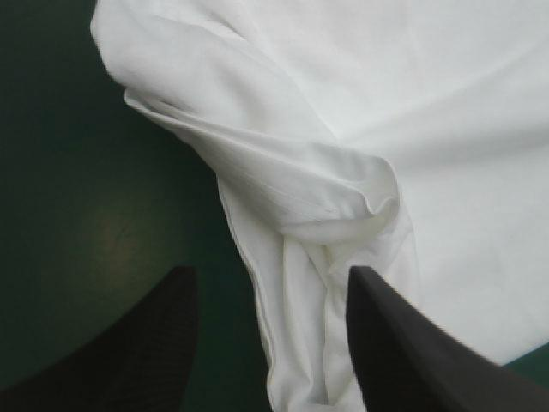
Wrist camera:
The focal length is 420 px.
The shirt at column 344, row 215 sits 7.6 inches from the camera.
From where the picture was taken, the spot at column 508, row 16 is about 8.4 inches away.
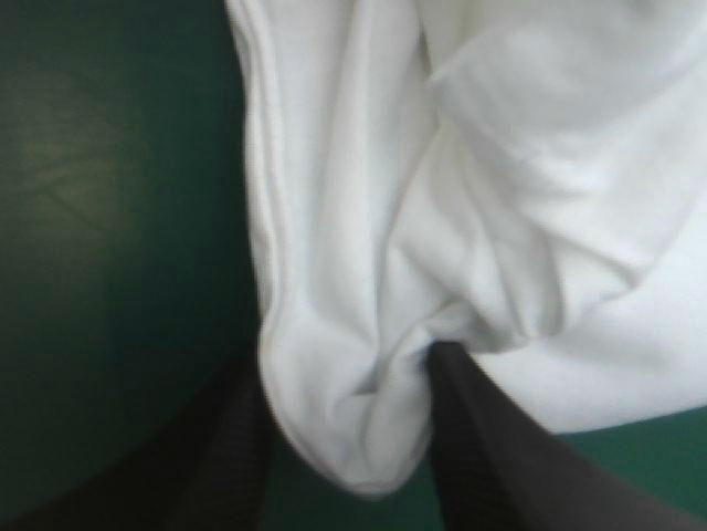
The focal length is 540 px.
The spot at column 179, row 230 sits 4.1 inches from the camera.
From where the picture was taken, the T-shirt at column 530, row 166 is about 3.8 inches away.
